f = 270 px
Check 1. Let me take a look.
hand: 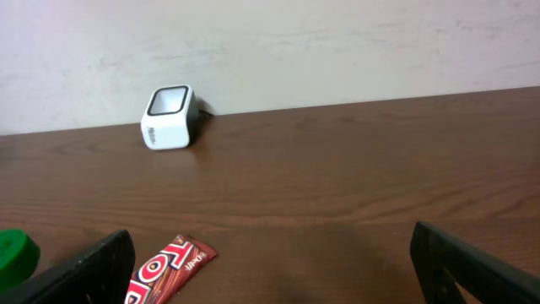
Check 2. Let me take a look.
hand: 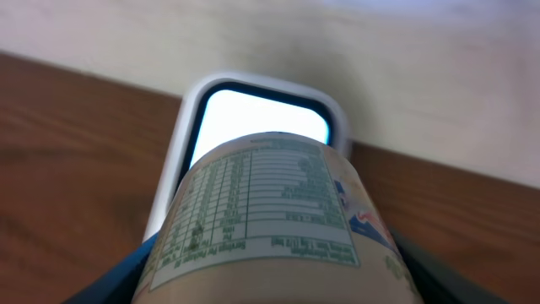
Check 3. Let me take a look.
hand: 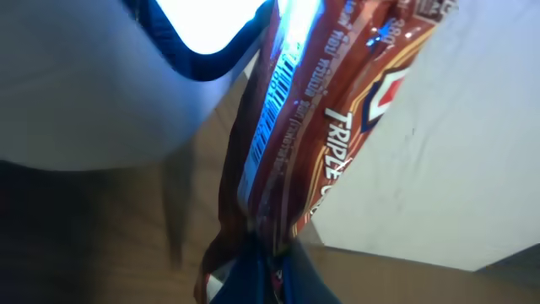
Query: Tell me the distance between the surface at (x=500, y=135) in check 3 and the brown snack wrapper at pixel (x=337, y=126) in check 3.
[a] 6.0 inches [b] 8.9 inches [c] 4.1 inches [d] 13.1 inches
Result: d
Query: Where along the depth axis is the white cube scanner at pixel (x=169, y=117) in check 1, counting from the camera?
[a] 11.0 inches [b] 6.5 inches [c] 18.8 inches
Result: c
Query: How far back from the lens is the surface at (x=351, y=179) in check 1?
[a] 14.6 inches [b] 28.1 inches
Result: a
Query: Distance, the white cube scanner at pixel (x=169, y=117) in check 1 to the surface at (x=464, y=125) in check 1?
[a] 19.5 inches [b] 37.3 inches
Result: a
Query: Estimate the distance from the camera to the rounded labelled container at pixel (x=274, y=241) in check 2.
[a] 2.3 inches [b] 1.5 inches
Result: a
